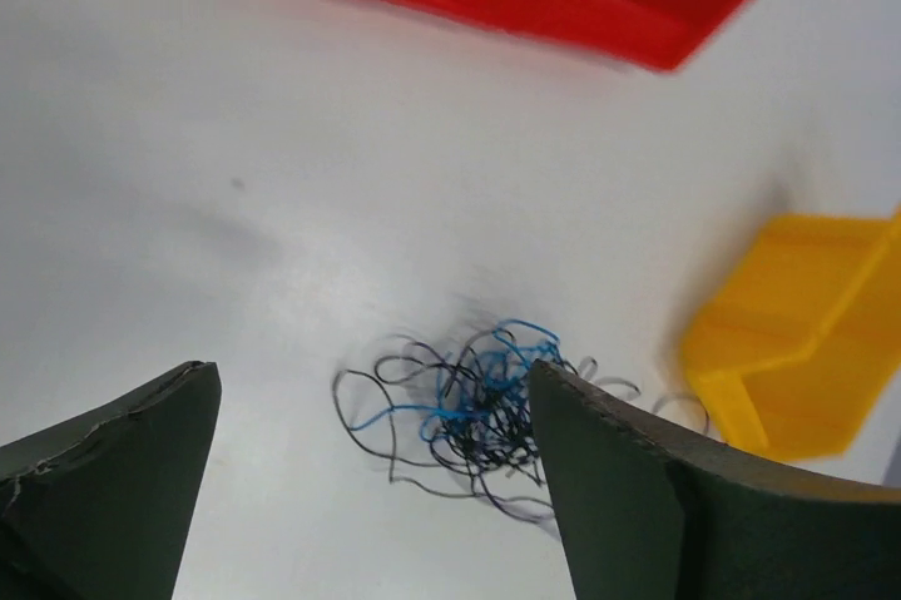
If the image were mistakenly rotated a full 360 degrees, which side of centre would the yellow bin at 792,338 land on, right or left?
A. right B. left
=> A
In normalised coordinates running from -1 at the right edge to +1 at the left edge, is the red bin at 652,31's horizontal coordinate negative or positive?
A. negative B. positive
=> A
